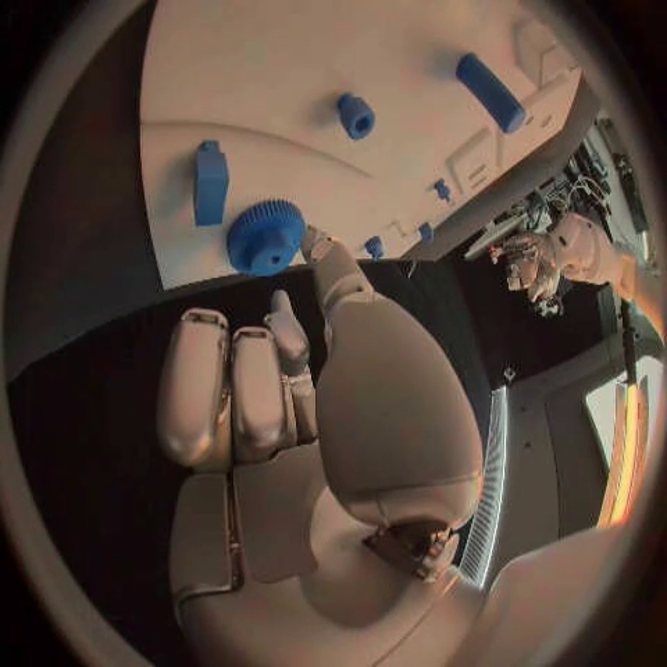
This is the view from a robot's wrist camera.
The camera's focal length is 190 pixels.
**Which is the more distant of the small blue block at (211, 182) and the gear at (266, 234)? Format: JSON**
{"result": "gear"}

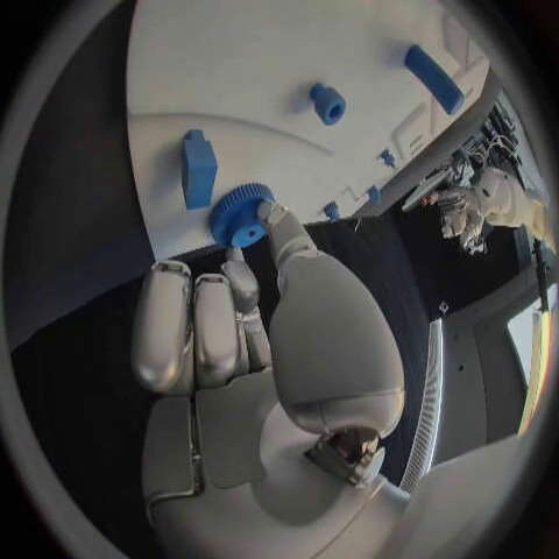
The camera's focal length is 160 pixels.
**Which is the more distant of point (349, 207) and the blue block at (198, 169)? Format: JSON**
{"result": "point (349, 207)"}

